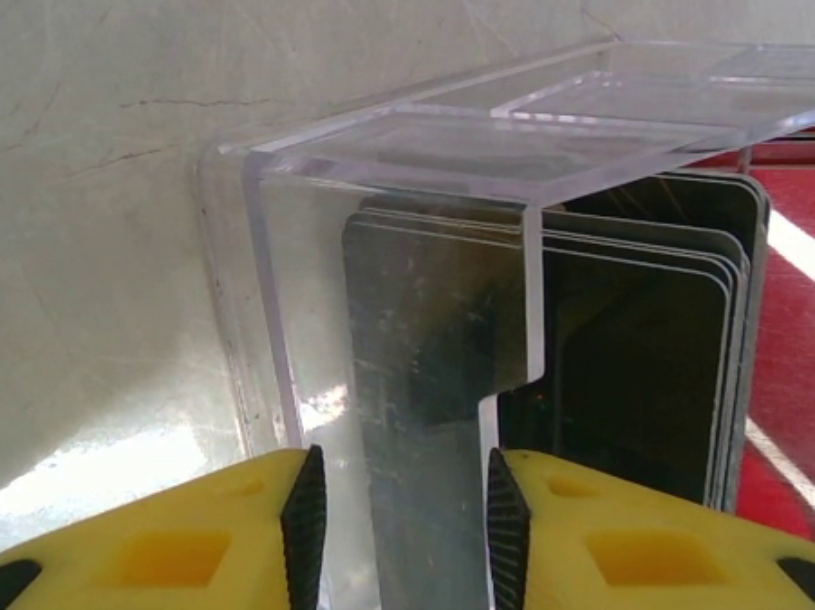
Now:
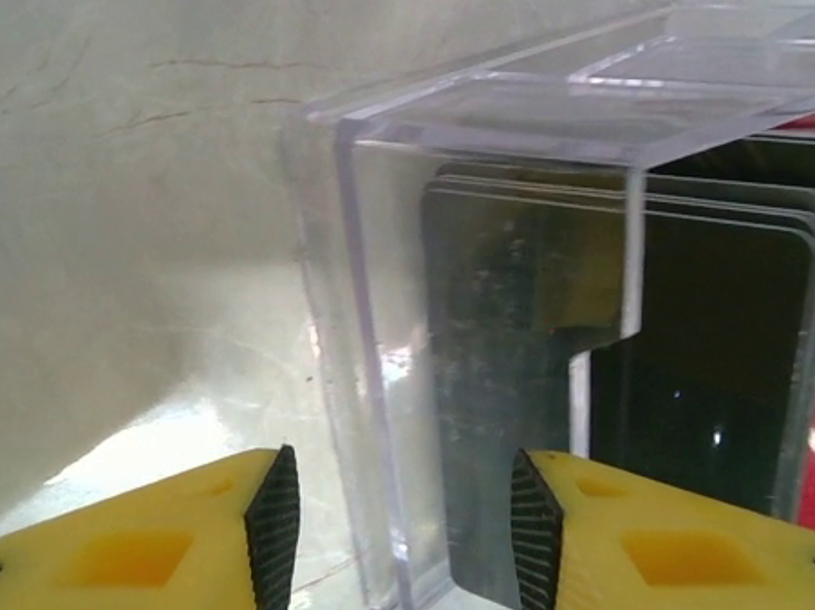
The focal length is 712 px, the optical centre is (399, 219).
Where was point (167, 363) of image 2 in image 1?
[142, 393]
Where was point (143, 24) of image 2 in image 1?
[113, 67]
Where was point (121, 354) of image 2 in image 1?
[97, 385]
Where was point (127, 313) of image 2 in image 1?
[102, 345]
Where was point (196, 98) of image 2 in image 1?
[166, 136]
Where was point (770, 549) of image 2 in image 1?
on the gripper
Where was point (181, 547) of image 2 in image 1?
on the gripper
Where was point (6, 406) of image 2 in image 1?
out of view
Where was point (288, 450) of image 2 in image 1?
on the gripper
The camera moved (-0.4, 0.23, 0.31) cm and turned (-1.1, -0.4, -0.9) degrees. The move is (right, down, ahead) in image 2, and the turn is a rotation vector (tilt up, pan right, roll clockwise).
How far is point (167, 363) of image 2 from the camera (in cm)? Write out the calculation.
In image 1: (142, 393)
Lens distortion: small
Without the rotation = (142, 393) rotated by (1.1, 0.4, 0.9) degrees = (146, 374)
Shift in x = 146 − 167 = -21 px
Pixels from centre = 146 − 399 = -253 px
Depth = (focal length × move right − pixels from centre × move ahead) ÷ shift = (712 × (-0.4) − (-253) × 0.31) ÷ (-21) = (-284.8 − (-78.43)) ÷ (-21) = -206.37 ÷ (-21) = 9.8 cm
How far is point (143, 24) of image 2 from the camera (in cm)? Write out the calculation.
In image 1: (113, 67)
Lens distortion: small
Without the rotation = (113, 67) rotated by (1.1, 0.4, 0.9) degrees = (120, 49)
Shift in y = 49 − 24 = 25 px
Pixels from centre = 49 − 219 = -170 px
Depth = (focal length × move down − pixels from centre × move ahead) ÷ shift = (712 × 0.23 − (-170) × 0.31) ÷ 25 = (163.76 − (-52.7)) ÷ 25 = 216.46 ÷ 25 = 8.7 cm
